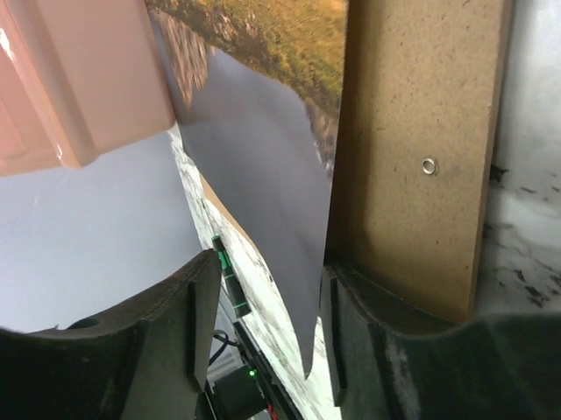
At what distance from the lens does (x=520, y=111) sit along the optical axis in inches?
2.51

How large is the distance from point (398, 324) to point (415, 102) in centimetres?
5.0

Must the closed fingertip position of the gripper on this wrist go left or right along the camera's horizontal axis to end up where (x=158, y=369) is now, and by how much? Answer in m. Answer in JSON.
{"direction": "left", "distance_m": 0.021}

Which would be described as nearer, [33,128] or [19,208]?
[33,128]

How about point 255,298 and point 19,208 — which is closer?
point 255,298

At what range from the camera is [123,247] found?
0.608 m

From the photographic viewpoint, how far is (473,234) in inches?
3.11

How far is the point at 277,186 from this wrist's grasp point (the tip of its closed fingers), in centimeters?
4.3

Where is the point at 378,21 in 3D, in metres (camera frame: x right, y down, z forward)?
(0.024, -0.048, 0.085)

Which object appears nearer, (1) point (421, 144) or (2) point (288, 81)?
(1) point (421, 144)

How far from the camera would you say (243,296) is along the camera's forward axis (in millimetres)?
395

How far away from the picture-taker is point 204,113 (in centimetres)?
26.4

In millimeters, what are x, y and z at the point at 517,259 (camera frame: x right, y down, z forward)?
(52, 10, 75)

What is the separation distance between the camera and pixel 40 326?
596 millimetres

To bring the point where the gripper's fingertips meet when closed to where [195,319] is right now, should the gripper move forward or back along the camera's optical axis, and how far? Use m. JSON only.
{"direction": "back", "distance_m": 0.046}

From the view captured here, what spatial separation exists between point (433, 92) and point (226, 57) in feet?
0.457

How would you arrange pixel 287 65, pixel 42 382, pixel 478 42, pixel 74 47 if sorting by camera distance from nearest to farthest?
pixel 42 382, pixel 478 42, pixel 287 65, pixel 74 47

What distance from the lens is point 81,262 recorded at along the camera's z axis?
587 millimetres

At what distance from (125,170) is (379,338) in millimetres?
575

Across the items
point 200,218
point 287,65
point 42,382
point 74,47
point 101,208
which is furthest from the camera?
point 101,208

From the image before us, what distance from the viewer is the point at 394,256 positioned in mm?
112

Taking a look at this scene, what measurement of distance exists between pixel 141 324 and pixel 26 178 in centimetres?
55.8

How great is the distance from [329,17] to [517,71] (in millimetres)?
56

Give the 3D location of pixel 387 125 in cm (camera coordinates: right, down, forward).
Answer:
(2.8, -2.3, 9.1)

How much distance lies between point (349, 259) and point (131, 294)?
617 millimetres

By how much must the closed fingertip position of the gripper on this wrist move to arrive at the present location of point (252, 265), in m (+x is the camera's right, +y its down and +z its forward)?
(-0.021, 0.029, 0.162)

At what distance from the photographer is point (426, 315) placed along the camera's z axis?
0.076m
